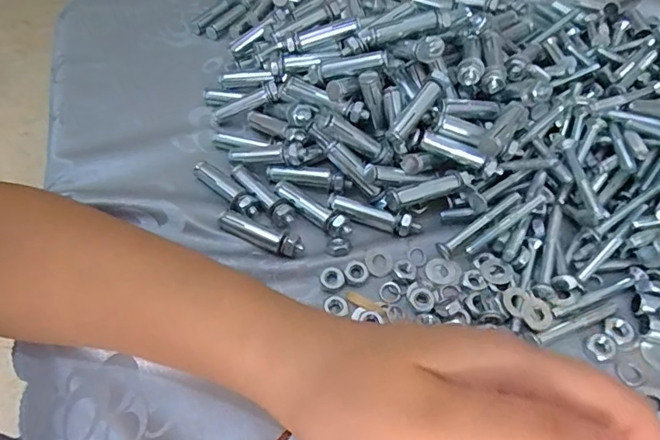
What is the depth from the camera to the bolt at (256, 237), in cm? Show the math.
Opposite edges: (218, 219), (304, 252)
Actual size across the line of sight ≈ 5.4 cm
Apparent size = √((304 - 218)² + (252 - 219)²) = 92 px
Focal length ≈ 480 px
Distance from the camera = focal length · actual size / apparent size = 480 · 5.4 / 92 = 28.2 cm
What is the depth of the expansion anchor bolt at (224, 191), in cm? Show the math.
Opposite edges: (196, 164), (256, 215)
Actual size across the line of sight ≈ 5.0 cm
Apparent size = √((256 - 196)² + (215 - 164)²) = 79 px
Distance from the camera = focal length · actual size / apparent size = 480 · 5.0 / 79 = 30.4 cm
